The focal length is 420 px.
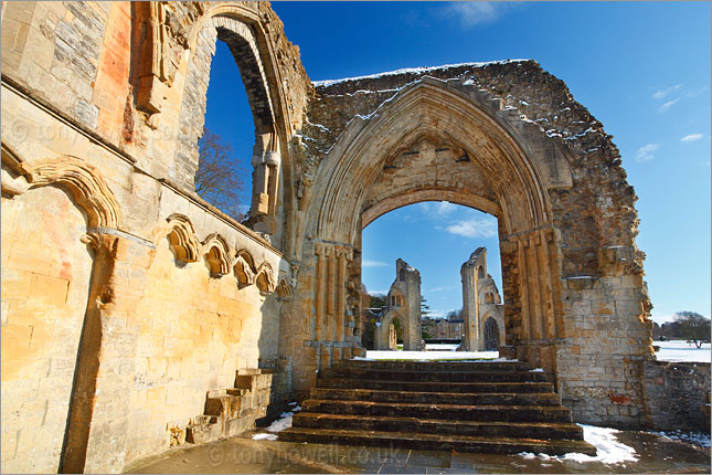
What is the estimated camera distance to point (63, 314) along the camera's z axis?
3350 millimetres

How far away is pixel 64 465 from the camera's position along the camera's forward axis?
10.6 ft

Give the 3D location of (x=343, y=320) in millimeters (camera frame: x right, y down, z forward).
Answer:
(-241, 1658, 8430)

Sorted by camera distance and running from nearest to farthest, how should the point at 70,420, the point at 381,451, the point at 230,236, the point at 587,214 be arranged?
the point at 70,420, the point at 381,451, the point at 230,236, the point at 587,214

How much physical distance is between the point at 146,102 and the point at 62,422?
2945mm

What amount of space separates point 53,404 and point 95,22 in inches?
129

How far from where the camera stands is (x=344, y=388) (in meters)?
6.95

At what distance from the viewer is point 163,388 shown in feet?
14.6

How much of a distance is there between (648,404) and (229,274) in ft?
22.6

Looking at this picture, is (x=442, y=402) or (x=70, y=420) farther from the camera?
(x=442, y=402)

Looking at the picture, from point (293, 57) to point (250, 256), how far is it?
4602 mm

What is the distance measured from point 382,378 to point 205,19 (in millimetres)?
6009

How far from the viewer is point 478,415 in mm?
5742

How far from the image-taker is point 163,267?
15.0ft

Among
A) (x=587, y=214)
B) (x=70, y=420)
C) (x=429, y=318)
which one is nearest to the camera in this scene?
(x=70, y=420)

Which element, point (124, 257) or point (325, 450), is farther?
point (325, 450)

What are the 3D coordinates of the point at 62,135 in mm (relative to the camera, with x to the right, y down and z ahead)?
(-2270, -790, 3277)

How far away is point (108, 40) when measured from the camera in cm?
401

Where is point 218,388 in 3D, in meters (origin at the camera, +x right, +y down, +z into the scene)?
(-1.82, 1.99, 5.59)

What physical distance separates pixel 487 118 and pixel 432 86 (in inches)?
54.1

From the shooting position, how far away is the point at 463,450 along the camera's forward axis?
495cm

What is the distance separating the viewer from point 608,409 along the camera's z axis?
6.98 meters

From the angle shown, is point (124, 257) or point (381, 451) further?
point (381, 451)
